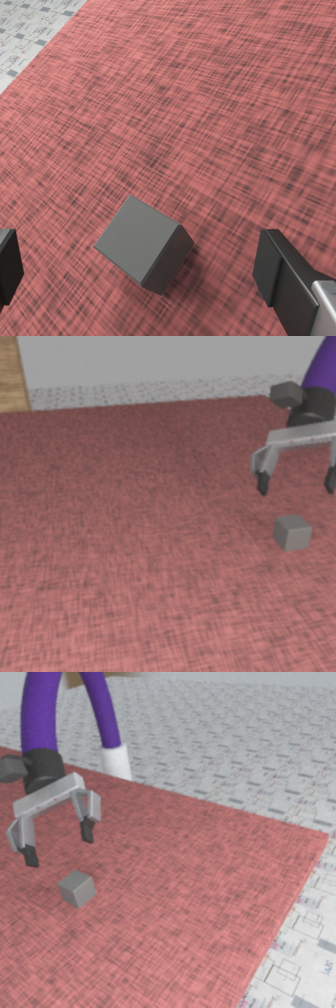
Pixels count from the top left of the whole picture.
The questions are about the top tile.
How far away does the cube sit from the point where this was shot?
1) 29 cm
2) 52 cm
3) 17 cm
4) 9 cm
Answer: 3) 17 cm
